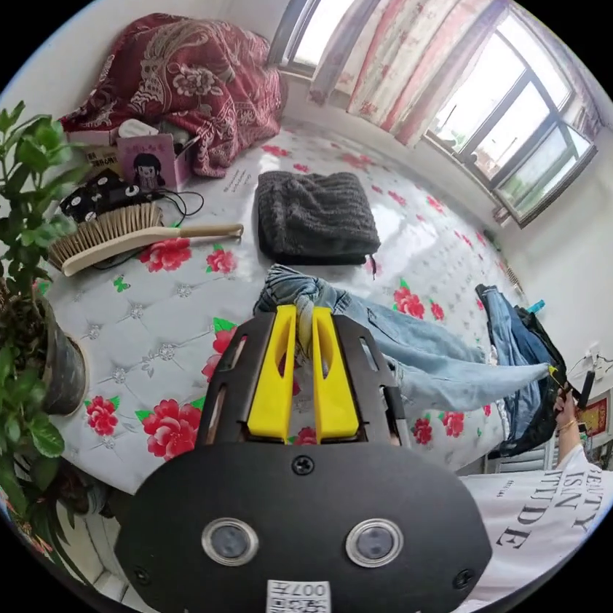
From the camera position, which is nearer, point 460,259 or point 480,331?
point 480,331

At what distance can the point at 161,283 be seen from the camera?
414 millimetres

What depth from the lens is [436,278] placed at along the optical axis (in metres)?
0.830

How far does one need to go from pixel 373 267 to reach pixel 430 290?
0.999 ft

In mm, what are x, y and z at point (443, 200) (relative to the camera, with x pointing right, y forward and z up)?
(1273, 1510, 987)

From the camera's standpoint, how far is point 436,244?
3.296 feet

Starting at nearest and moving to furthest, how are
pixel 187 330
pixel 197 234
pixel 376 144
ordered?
pixel 187 330 < pixel 197 234 < pixel 376 144

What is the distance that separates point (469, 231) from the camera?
1484 mm

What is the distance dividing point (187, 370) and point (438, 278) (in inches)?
40.00

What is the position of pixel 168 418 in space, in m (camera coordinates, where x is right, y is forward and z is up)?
(-0.265, 0.304, -0.216)

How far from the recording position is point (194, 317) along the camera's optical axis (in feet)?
1.347

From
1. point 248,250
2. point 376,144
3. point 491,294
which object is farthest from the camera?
point 376,144

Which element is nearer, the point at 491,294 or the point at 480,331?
the point at 480,331

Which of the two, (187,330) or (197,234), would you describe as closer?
(187,330)

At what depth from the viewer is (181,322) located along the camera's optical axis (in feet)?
1.300

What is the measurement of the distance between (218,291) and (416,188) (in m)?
1.709

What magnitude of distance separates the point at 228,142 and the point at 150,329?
694 mm

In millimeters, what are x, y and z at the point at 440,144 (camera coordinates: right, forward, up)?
(1229, 1272, 1481)

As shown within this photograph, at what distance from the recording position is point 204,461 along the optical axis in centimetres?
4.5

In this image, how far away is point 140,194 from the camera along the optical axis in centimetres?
40.5

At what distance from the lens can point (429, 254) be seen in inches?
35.76

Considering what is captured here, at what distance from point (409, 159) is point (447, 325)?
1534 millimetres

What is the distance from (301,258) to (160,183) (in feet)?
1.767
